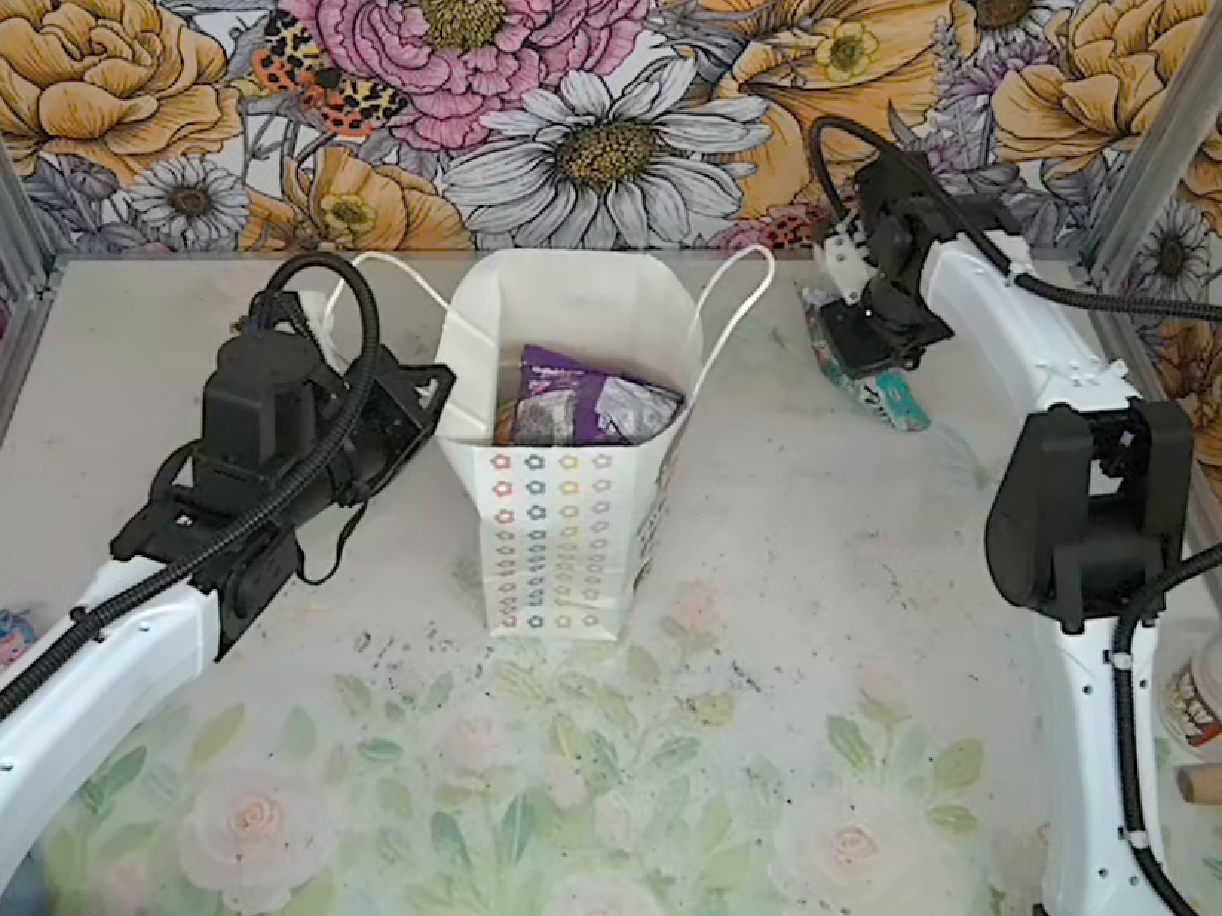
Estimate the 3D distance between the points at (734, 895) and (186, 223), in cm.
86.7
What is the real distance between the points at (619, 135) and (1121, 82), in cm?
49.4
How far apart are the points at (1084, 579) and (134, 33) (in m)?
0.914
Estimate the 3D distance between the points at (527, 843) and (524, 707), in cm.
10.8
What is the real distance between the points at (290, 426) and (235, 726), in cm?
38.6
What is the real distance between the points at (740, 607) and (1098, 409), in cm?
39.8
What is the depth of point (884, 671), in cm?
95.3
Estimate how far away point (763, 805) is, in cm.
86.6
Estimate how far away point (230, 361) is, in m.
0.631
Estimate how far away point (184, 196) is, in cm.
121.7
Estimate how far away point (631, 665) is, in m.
0.942
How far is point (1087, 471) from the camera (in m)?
0.638
